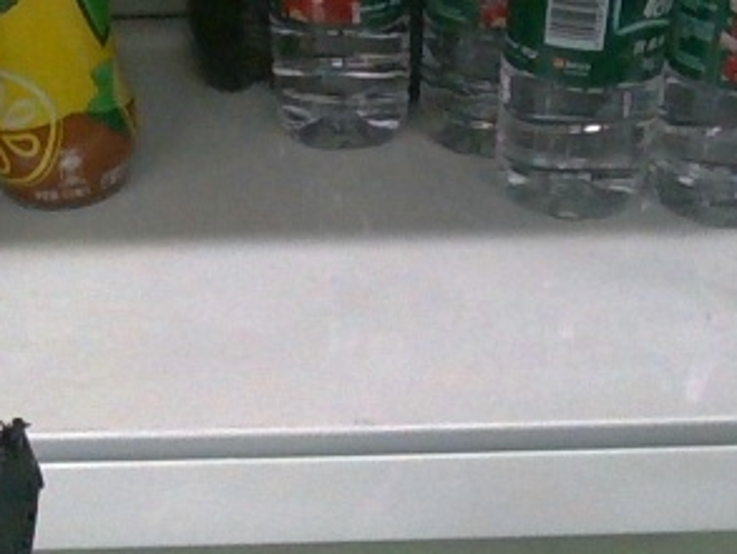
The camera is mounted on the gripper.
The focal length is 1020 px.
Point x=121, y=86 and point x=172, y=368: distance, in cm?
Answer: Approximately 14 centimeters
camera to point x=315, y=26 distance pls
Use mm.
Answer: Approximately 438 millimeters
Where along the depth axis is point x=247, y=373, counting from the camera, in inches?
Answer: Approximately 13 inches
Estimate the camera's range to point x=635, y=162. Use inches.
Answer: Approximately 16 inches
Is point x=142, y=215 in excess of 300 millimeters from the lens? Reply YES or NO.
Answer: YES
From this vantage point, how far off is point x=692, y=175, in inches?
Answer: Approximately 16 inches
